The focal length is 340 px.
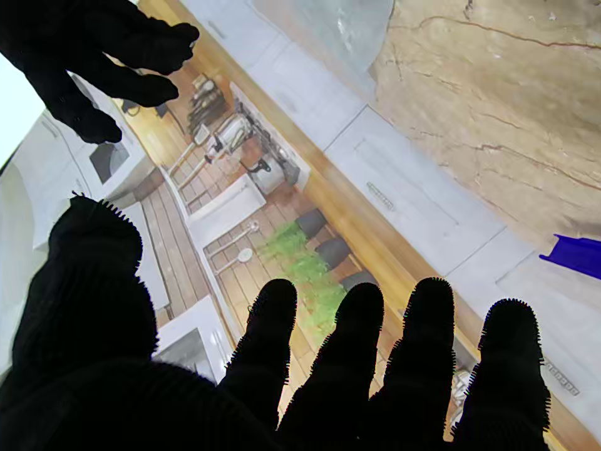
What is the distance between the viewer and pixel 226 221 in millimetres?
728

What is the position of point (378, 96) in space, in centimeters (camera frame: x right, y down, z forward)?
(13.3, -21.8, 58.4)

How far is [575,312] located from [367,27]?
443mm

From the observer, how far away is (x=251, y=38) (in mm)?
898

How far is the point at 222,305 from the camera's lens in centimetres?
62.1

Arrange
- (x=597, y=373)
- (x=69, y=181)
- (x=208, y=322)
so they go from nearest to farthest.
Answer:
(x=597, y=373)
(x=208, y=322)
(x=69, y=181)

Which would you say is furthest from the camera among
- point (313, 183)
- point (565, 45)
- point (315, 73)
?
point (315, 73)

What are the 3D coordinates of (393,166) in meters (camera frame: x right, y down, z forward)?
(0.169, -0.105, 0.619)

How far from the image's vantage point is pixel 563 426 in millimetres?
375

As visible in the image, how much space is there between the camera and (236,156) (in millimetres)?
805

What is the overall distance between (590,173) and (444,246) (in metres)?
0.282

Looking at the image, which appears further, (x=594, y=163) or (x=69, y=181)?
(x=69, y=181)

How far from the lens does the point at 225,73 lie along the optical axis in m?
0.883

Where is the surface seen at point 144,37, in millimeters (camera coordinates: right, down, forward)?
(-109, -131, 246)

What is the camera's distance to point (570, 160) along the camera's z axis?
0.868ft

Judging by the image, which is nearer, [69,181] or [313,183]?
[313,183]

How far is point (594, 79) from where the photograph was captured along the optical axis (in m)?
0.196

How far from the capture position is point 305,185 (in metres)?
0.696

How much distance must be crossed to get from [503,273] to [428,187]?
0.591ft

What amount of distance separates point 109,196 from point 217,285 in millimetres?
506

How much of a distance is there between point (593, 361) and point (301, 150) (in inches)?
23.19

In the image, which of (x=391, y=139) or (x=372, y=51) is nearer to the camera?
(x=372, y=51)

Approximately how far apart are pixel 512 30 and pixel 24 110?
1.461m
